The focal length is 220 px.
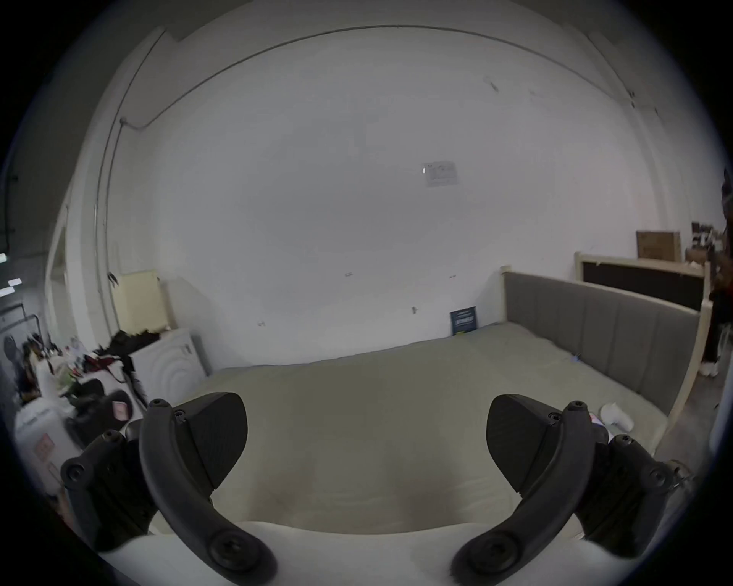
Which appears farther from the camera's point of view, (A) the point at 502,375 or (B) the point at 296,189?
(B) the point at 296,189

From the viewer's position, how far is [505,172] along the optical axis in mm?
1128

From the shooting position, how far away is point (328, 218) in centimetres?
120.9

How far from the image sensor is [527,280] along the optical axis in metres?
0.90

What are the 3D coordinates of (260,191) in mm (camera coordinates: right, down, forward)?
(-681, -654, 1184)

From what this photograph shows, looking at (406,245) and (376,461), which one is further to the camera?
(406,245)

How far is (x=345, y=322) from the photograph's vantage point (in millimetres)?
1291

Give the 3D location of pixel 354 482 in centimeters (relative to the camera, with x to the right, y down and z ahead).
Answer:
(-3.1, 48.2, 41.4)

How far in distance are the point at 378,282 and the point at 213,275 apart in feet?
3.76

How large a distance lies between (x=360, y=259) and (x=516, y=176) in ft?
4.11

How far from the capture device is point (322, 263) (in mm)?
1247

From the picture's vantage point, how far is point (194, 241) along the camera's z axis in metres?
1.24

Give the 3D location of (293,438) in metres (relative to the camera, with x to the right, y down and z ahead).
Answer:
(-0.248, 0.492, 0.598)

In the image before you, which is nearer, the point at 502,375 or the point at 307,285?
the point at 502,375

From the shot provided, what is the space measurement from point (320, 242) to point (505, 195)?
1.24 metres

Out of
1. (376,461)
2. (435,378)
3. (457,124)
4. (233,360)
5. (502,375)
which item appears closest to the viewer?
(376,461)

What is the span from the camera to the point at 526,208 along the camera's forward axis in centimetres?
115.9

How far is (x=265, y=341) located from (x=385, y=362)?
81.4 centimetres

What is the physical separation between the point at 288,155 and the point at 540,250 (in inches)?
71.60

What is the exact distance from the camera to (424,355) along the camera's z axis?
105.0 centimetres

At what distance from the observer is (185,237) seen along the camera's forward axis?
4.047 ft

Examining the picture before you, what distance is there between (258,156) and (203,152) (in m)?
0.57

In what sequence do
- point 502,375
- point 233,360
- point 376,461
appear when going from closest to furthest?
point 376,461
point 502,375
point 233,360
